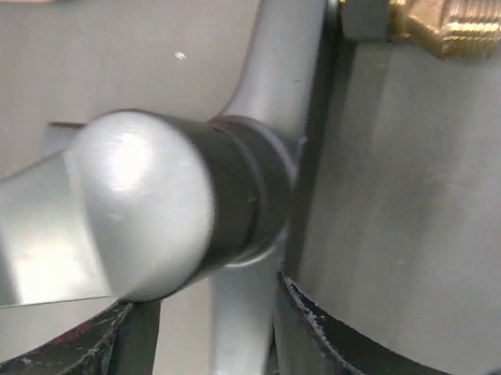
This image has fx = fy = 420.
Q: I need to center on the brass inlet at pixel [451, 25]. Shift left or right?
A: Right
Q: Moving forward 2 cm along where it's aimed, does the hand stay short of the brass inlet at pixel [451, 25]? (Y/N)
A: Y
